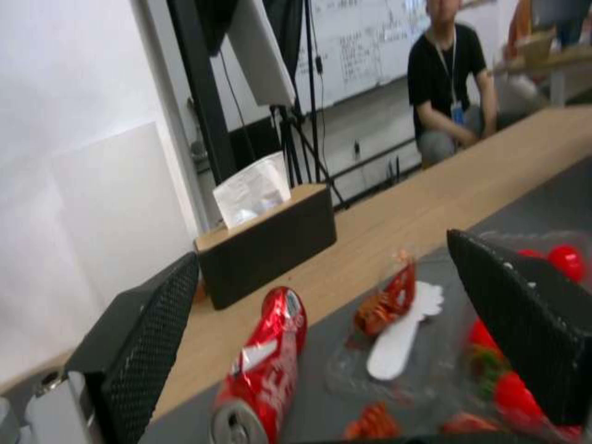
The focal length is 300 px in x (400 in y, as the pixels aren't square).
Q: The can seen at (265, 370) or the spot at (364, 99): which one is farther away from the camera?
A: spot at (364, 99)
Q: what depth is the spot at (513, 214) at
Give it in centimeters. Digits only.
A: 40.8
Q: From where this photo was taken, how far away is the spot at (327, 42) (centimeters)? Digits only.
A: 238.0
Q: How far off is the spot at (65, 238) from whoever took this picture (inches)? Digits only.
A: 19.7
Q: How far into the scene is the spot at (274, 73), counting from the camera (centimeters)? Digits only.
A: 111.6
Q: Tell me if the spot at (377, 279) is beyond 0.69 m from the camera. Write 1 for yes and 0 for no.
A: 0
